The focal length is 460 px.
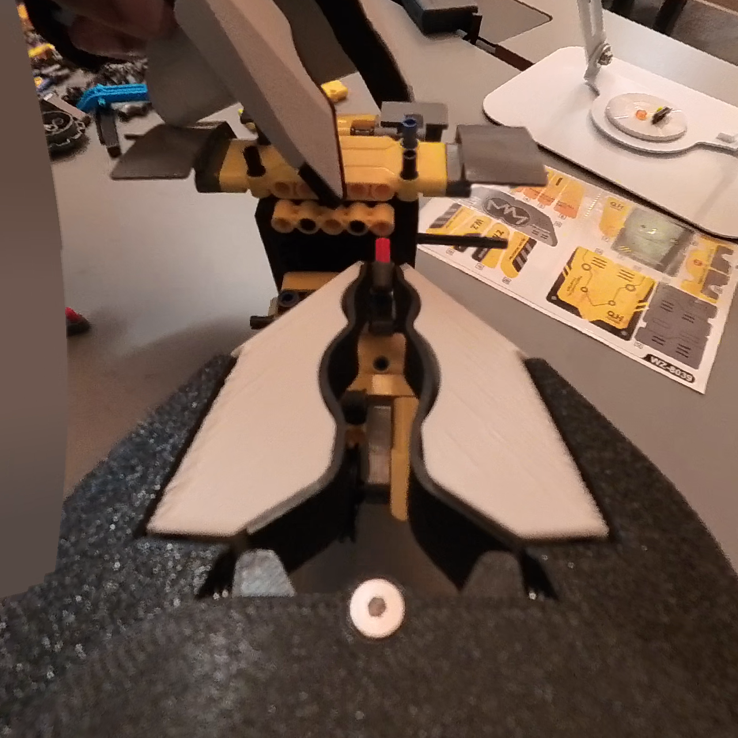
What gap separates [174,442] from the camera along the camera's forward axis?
8.0 centimetres

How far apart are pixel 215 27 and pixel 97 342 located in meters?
0.190

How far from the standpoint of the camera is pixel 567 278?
0.275 m

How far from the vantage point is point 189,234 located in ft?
0.948

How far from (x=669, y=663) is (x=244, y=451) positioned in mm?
61

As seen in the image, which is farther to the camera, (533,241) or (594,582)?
(533,241)

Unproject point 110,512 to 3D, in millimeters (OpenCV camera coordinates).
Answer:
(-36, 19, 70)

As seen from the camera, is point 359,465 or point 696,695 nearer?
point 696,695

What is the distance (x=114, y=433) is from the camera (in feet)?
0.749

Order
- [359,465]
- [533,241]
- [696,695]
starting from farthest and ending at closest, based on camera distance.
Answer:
1. [533,241]
2. [359,465]
3. [696,695]

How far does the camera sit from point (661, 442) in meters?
0.227

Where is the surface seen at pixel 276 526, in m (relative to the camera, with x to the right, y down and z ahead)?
(-0.013, 0.021, 0.069)

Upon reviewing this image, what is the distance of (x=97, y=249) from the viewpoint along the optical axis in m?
0.283

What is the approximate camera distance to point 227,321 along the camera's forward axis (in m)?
0.259

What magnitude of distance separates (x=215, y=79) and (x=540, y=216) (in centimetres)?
23.6

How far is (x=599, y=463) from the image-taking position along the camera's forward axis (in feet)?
0.244

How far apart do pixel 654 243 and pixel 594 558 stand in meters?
0.295

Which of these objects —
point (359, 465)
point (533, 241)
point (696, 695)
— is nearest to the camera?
point (696, 695)

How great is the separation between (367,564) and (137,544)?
15.0 cm

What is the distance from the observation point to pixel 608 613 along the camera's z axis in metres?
0.058

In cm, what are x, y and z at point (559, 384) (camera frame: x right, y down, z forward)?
(3.7, 0.2, 8.8)

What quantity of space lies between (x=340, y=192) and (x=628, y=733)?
12.8cm
